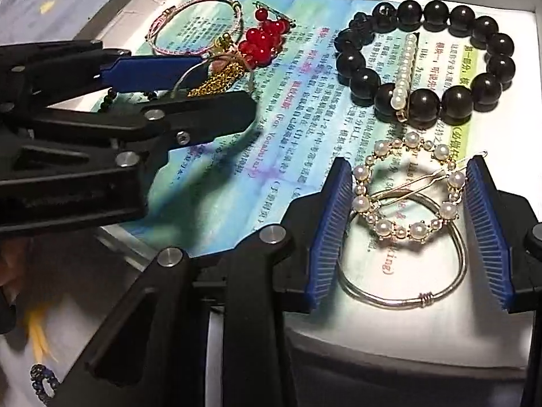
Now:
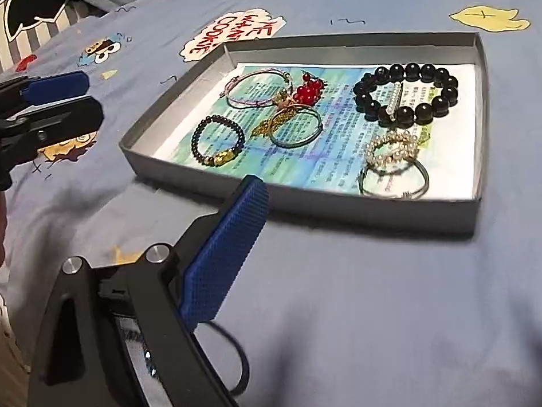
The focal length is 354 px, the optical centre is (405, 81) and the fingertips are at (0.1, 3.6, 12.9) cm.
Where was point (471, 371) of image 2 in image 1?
out of view
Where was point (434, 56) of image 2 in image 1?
out of view
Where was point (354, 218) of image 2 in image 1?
[322, 348]
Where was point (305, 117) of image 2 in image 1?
[254, 86]
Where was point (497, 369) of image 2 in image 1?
out of view
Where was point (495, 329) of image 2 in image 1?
out of view
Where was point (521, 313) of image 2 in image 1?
out of view
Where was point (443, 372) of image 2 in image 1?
out of view
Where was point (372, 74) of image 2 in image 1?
[368, 14]
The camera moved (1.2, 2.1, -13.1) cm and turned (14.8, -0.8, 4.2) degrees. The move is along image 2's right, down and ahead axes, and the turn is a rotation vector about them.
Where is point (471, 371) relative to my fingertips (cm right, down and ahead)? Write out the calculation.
In image 1: out of view, so can't triangulate
Depth ≈ 11.4 cm
Right of the camera ≈ 2.9 cm
Down from the camera ≈ 12.8 cm
From the fingertips = (right, down, depth) − fingertips = (2.9, 12.8, 11.4) − (0.1, 3.6, 12.9) = (2.8, 9.2, -1.5) cm
Is that point where the fingertips would close? no
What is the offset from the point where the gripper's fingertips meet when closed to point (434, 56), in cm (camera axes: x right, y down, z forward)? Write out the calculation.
In image 1: out of view, so can't triangulate
Depth ≈ 33.8 cm
Right of the camera = (x − centre x) × depth / focal length = (434 − 405) × 33.8 / 354 = 2.8 cm
Down from the camera = (y − centre y) × depth / focal length = (56 − 81) × 33.8 / 354 = -2.4 cm
From the fingertips = (right, down, depth) − fingertips = (2.8, -2.4, 33.8) − (0.1, 3.6, 12.9) = (2.7, -6.0, 20.9) cm
Is that point where the fingertips would close? no
